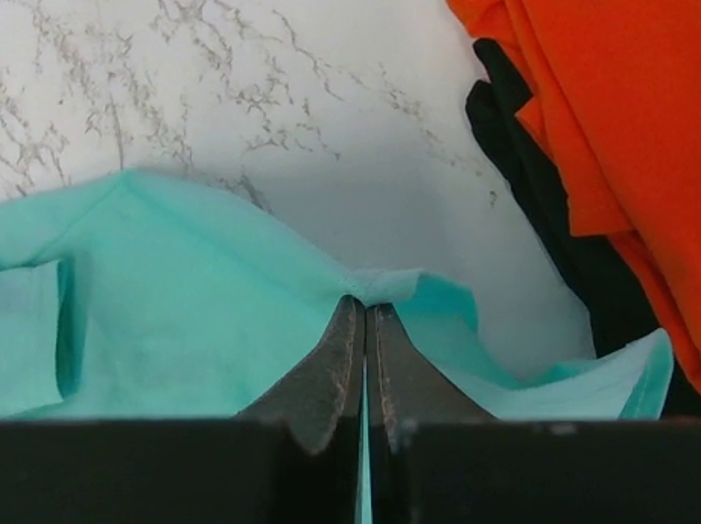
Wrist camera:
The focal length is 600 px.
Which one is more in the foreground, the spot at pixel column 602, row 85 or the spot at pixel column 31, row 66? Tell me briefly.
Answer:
the spot at pixel column 602, row 85
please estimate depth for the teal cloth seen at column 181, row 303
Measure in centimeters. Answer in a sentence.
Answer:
It's about 33.3 cm away.
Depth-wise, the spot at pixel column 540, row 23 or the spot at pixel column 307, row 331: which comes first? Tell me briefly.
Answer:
the spot at pixel column 540, row 23
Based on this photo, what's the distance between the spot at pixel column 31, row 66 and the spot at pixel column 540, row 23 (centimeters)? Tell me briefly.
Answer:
Estimated: 31.0 cm.
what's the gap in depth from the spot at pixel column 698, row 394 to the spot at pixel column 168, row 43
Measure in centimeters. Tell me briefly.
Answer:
by 12.4 cm
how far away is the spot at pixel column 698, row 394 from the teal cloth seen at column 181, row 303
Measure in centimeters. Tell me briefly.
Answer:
Roughly 25.3 cm in a straight line.
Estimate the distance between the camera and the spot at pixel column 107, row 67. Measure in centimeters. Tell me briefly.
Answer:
Somewhere near 35.7 cm.
